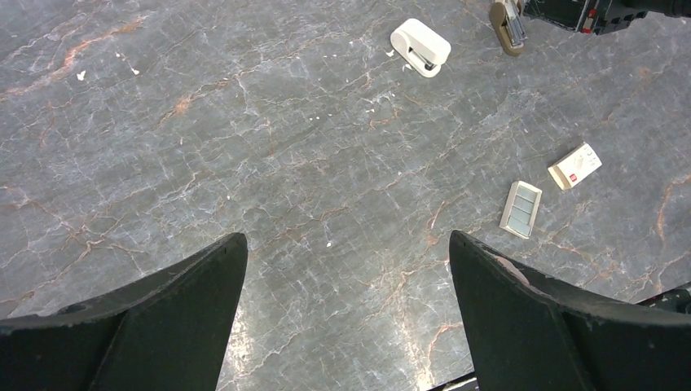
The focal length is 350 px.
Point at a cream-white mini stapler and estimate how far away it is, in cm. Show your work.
Position in the image: (423, 48)
Endpoints: (401, 25), (441, 64)
Apparent span = √((441 − 401)² + (64 − 25)²) = 56 px
Actual span ≈ 6.0 cm
Depth = focal length × actual span ÷ apparent span = 350 × 6.0 ÷ 56 = 37.5 cm
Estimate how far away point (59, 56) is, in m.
0.335
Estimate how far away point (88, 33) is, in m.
0.344
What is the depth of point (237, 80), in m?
0.362
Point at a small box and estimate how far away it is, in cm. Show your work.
Position in the image: (579, 163)
Endpoints: (555, 181), (594, 153)
Apparent span = √((594 − 555)² + (181 − 153)²) = 48 px
Actual span ≈ 5.7 cm
Depth = focal length × actual span ÷ apparent span = 350 × 5.7 ÷ 48 = 41.6 cm
